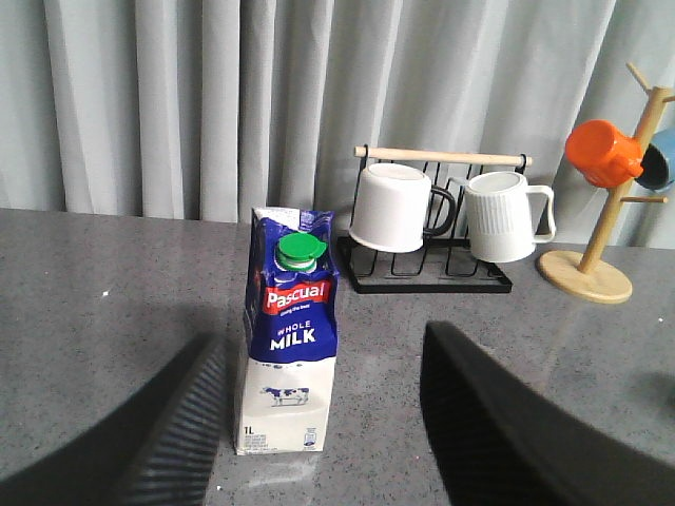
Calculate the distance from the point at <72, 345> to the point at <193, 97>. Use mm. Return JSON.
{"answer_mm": 372}
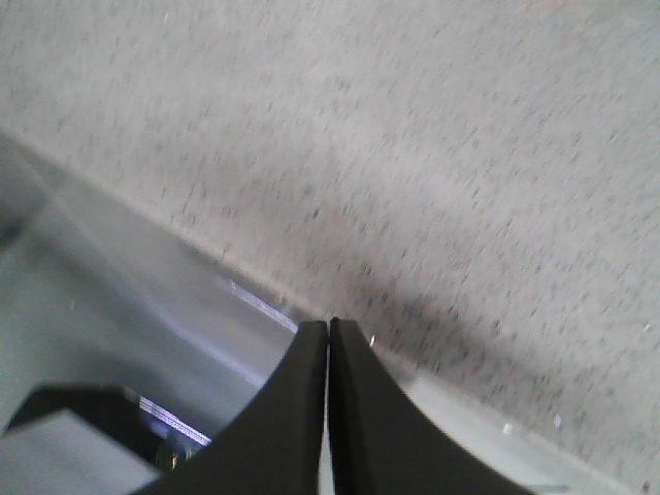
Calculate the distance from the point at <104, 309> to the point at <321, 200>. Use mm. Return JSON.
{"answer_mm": 939}
